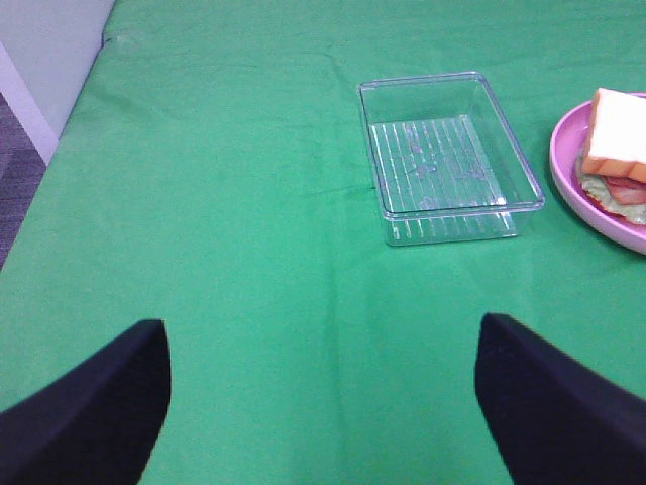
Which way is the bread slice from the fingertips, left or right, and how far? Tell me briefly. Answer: Should be 26.2 cm right.
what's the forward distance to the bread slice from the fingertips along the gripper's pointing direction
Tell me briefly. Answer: Estimated 32.8 cm.
